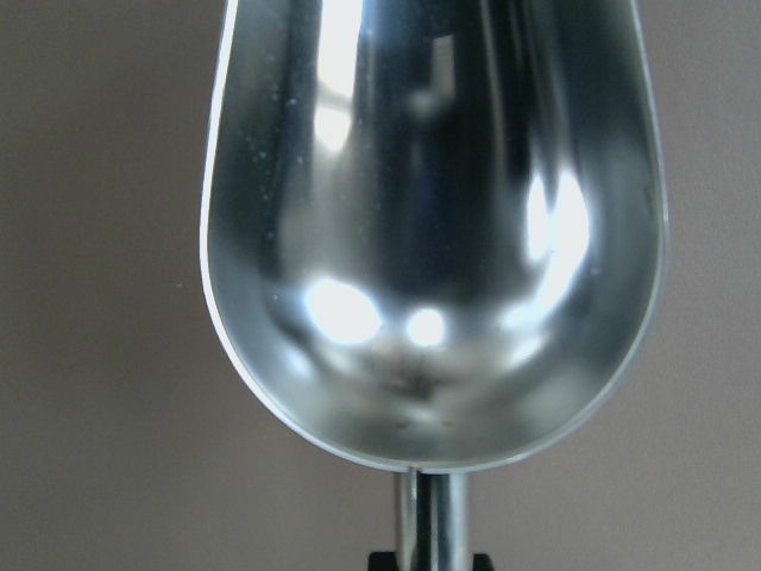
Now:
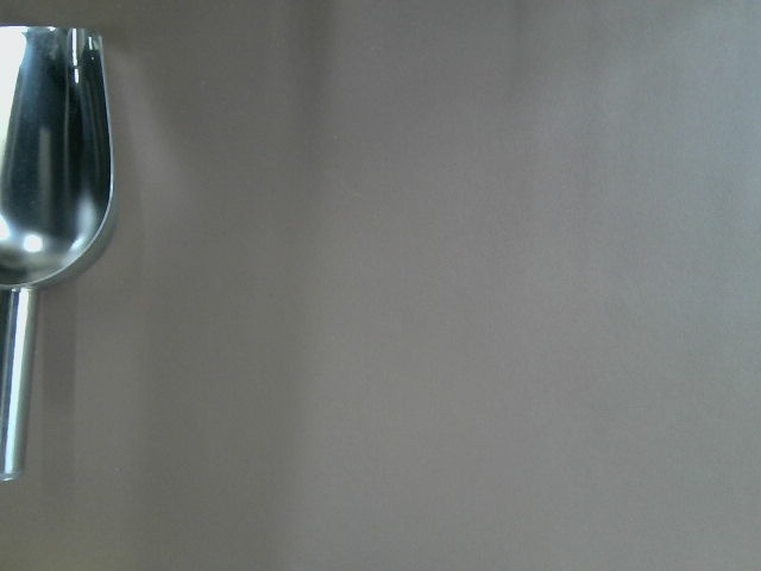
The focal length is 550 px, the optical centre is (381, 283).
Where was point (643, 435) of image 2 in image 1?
out of view
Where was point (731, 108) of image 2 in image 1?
out of view
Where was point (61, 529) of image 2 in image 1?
out of view
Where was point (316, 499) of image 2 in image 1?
out of view
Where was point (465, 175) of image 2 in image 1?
out of view
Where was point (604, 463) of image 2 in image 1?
out of view
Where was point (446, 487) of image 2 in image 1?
out of view
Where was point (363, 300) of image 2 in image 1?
out of view
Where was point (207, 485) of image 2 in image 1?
out of view
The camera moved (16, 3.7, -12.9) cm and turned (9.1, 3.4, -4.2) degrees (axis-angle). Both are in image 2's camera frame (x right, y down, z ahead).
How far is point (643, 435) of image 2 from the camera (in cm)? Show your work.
In image 1: out of view, so can't triangulate
Depth by eye: about 31.8 cm
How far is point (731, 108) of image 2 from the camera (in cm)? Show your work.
In image 1: out of view, so can't triangulate
Depth by eye: about 30.7 cm
